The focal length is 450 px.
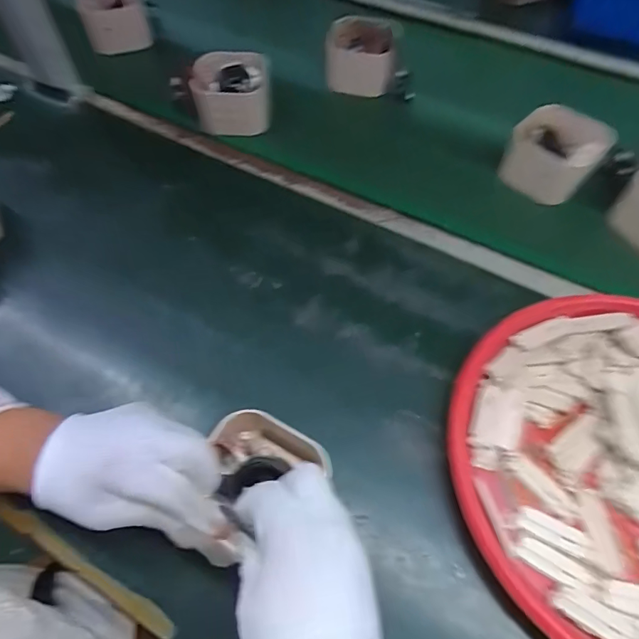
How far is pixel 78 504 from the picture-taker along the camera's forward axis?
0.29 m

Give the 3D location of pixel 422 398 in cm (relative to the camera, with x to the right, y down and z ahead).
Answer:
(9.0, 6.9, 39.0)

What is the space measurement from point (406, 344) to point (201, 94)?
0.39 meters

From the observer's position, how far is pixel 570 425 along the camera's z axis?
1.224ft

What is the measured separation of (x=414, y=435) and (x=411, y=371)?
0.190 ft

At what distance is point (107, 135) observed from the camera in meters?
0.57

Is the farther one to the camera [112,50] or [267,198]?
[112,50]

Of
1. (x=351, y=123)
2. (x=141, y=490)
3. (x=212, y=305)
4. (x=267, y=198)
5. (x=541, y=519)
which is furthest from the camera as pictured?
(x=351, y=123)

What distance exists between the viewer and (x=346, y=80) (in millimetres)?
602

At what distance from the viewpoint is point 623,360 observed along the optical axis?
15.07 inches

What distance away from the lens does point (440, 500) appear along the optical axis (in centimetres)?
36.1

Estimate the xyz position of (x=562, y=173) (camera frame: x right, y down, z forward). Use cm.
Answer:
(27.0, -16.3, 49.6)

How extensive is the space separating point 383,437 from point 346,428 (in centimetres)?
3.3

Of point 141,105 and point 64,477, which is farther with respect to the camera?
point 141,105

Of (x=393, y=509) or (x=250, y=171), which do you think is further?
(x=250, y=171)

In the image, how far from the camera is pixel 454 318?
0.44 metres

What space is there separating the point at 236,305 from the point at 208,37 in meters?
0.53

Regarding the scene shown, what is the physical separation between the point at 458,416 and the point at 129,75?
0.68m

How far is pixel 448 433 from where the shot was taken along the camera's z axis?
0.37 meters

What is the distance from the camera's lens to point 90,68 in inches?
27.25

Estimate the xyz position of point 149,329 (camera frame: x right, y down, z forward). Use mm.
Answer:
(-169, 10, 445)

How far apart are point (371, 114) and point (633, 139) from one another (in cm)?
41.8

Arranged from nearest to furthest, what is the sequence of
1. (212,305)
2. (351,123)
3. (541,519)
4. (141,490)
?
(141,490), (541,519), (212,305), (351,123)
